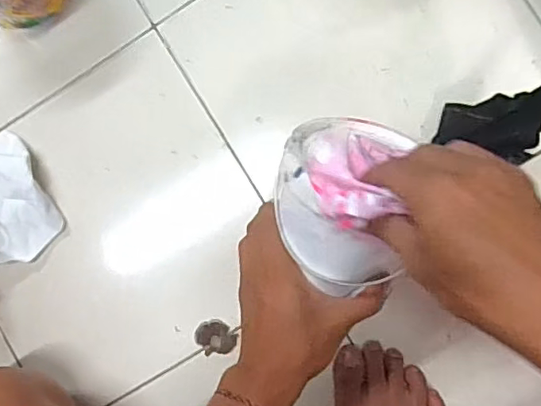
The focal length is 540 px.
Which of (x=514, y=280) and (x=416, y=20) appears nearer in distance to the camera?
(x=514, y=280)

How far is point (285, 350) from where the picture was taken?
1.324 ft

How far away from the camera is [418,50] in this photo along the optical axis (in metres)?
0.548

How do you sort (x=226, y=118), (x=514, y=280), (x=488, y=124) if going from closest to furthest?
(x=514, y=280), (x=488, y=124), (x=226, y=118)

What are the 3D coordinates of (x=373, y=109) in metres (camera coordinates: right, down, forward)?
(0.094, -0.088, 0.539)

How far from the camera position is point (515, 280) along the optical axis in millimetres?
283

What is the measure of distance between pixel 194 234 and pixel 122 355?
0.466ft

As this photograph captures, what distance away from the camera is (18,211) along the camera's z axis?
51.0 cm

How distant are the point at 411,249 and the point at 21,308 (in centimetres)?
39.8

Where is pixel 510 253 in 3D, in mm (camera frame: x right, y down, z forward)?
(111, 24, 282)

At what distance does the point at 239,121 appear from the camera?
0.536 m

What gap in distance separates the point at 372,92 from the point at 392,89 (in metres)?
0.018

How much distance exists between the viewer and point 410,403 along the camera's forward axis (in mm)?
518

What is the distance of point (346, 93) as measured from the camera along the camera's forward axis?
1.767 feet

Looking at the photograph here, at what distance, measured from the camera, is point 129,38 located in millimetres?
541

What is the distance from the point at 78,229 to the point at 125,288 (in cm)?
7.7

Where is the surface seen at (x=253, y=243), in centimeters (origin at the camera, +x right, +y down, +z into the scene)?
(-1.5, 3.3, 44.7)

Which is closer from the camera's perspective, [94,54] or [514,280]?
[514,280]

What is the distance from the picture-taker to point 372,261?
0.399 meters

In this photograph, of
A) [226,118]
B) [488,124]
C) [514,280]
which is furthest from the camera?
[226,118]

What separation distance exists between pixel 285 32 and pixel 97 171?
0.230m

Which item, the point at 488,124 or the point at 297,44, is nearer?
the point at 488,124

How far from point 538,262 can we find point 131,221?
36.8cm
